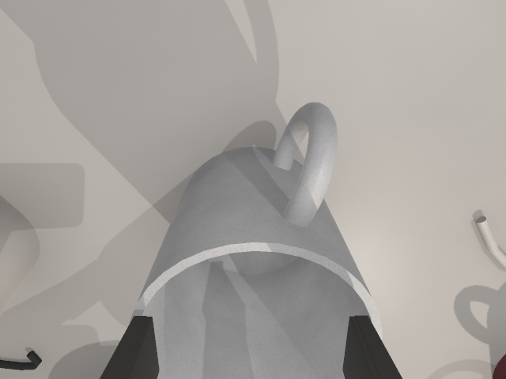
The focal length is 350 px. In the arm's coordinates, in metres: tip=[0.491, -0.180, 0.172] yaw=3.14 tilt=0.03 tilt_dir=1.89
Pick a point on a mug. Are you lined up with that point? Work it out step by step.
Mug: at (258, 290)
Spot straight below the gripper: (249, 202)
Offset right in the picture ≈ 0.005 m
Offset up in the picture ≈ -0.051 m
Picture right, in the arm's axes = (cos(yaw), sin(yaw)) = (cos(3.14), sin(3.14)) = (-1.000, 0.002)
Picture up, in the arm's axes = (-sin(yaw), cos(yaw)) = (-0.002, -1.000)
Move = offset right × picture right + offset up × picture up = 0.005 × (-1.000, 0.002) + (-0.051) × (-0.002, -1.000) = (-0.005, 0.051) m
New position = tip + move = (0.491, -0.180) + (-0.005, 0.051) = (0.486, -0.129) m
Length of the move = √((-0.005)² + 0.051²) = 0.051 m
Lined up (within 0.02 m)? 0.051 ≥ 0.02, so no
